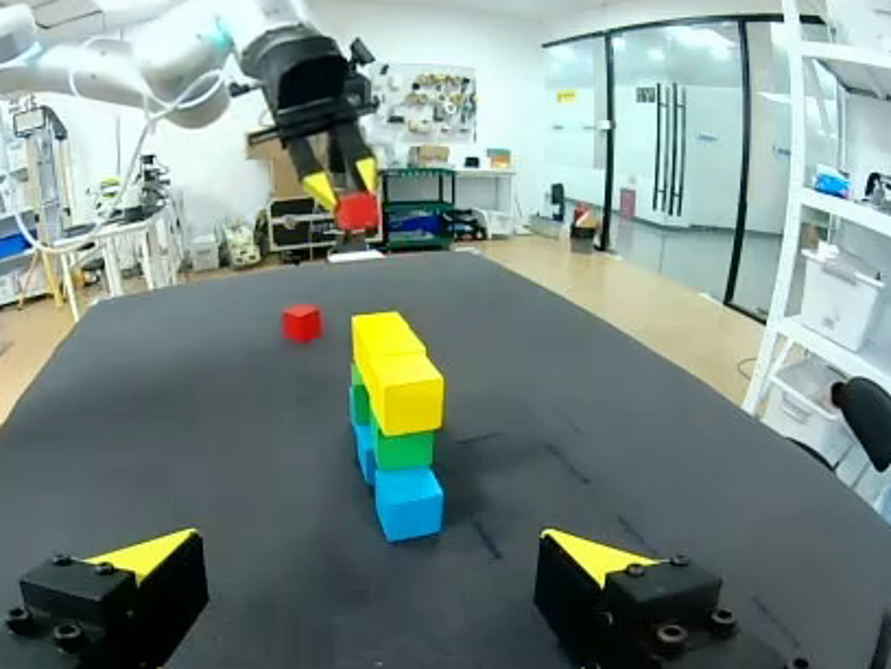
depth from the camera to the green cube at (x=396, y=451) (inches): 9.5
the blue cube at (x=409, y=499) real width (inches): 1.3
